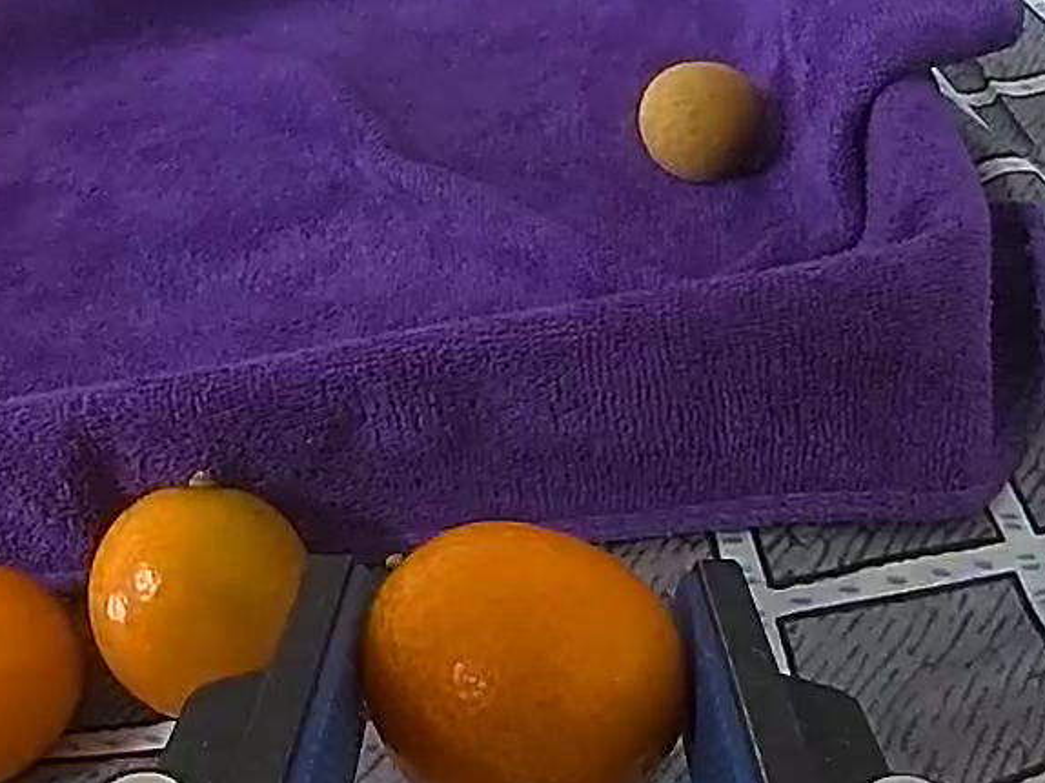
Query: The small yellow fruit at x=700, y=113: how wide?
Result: Probably around 2.5 centimeters.
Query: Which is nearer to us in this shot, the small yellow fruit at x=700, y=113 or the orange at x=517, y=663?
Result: the orange
